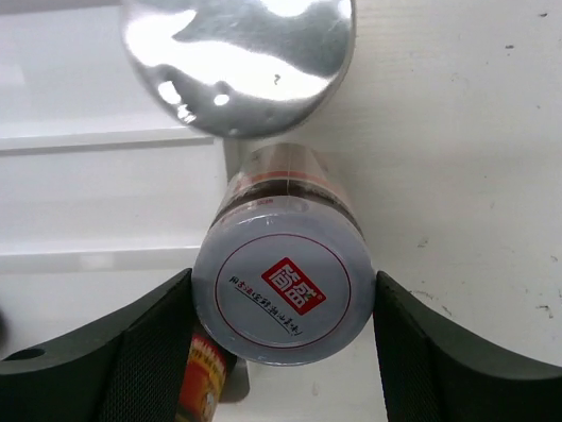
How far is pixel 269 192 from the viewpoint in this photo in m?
0.138

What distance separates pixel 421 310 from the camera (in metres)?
0.103

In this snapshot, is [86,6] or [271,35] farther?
[86,6]

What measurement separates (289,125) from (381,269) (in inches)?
7.60

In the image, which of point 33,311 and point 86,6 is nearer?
point 86,6

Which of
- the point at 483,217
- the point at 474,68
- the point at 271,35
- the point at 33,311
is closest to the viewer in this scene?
the point at 271,35

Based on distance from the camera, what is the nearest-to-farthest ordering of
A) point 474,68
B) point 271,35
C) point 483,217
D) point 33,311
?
point 271,35
point 474,68
point 483,217
point 33,311

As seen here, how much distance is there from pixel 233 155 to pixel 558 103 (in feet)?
0.637

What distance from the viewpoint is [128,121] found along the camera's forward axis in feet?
0.857

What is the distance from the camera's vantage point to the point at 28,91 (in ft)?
0.858

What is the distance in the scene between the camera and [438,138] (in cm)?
24.8

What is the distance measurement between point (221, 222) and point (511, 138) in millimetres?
197

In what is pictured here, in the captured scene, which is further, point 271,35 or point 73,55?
point 73,55

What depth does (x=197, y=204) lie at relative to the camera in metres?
0.275

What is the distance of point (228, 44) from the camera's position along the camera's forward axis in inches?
4.09

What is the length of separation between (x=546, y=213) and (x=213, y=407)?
9.36 inches

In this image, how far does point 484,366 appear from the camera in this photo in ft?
0.210

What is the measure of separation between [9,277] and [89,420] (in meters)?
0.289

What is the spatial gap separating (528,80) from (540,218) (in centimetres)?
8.7

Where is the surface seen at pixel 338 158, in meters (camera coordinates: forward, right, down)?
(0.259, 0.036, -0.032)

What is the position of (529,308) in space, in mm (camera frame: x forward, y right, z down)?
(278, 174, 68)

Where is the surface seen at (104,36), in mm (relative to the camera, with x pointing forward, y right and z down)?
(246, -100, -99)

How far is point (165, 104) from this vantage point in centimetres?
11.2
